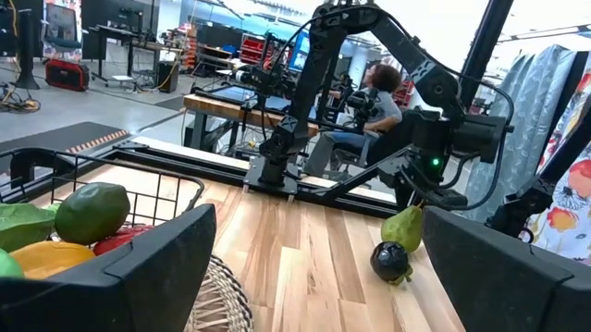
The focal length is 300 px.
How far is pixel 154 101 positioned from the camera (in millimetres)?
4561

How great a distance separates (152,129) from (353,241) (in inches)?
130.90

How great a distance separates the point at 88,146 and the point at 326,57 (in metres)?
2.771

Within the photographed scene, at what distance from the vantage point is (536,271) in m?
0.061

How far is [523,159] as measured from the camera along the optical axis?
7.108 feet

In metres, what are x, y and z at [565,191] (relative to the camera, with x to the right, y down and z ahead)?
(1.705, 0.164, 1.854)

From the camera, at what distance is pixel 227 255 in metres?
0.462

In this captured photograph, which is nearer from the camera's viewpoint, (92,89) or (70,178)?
(70,178)

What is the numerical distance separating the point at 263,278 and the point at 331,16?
1.544ft

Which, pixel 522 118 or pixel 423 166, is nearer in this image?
pixel 423 166

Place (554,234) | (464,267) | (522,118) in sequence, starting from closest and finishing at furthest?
1. (464,267)
2. (554,234)
3. (522,118)

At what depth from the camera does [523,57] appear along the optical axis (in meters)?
2.359

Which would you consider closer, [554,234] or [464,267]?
[464,267]

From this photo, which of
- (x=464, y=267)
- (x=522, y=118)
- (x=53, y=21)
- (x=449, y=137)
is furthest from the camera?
(x=53, y=21)

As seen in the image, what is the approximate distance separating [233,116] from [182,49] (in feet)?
13.011

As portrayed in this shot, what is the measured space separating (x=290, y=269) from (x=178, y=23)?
5.353m

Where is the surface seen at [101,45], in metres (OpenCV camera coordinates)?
(-3.021, -1.871, 4.651)

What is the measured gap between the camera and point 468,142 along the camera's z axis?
1.661ft

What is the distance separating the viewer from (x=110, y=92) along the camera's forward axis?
452.0cm

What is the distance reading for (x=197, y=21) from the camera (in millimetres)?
4839

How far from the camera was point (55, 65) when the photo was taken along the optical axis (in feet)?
13.112

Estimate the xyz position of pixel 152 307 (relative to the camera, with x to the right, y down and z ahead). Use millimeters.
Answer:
(-32, 32, 67)

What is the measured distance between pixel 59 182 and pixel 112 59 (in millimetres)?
5476
